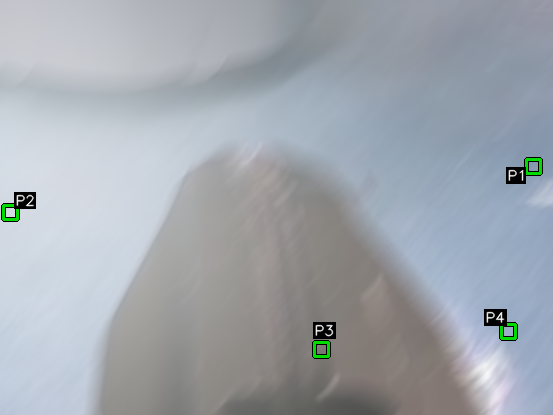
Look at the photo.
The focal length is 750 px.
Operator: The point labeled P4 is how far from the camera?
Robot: Approx. 4.7 inches.
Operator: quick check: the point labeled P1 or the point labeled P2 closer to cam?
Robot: The point labeled P2.
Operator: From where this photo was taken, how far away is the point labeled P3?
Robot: Approx. 2.6 inches.
